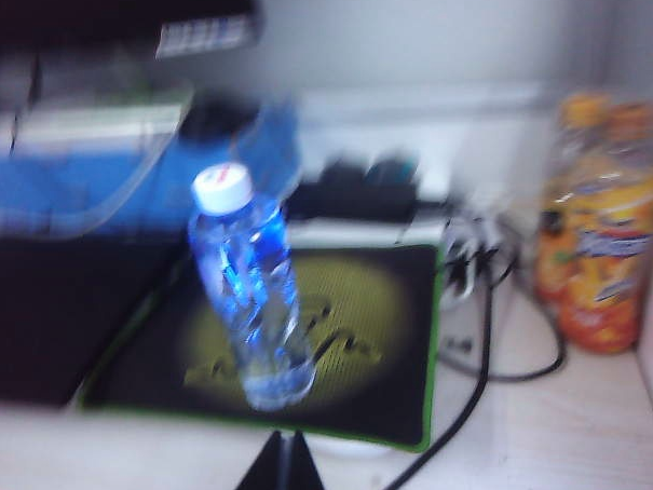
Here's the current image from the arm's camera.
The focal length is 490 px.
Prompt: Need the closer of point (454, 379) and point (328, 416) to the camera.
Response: point (328, 416)

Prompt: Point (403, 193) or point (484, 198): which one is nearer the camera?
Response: point (403, 193)

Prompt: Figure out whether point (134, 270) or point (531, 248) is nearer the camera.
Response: point (134, 270)

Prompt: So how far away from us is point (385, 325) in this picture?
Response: approximately 42.7 cm

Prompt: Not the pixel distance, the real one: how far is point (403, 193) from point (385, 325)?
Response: approximately 20.7 cm

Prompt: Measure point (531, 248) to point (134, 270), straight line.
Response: approximately 45.9 cm

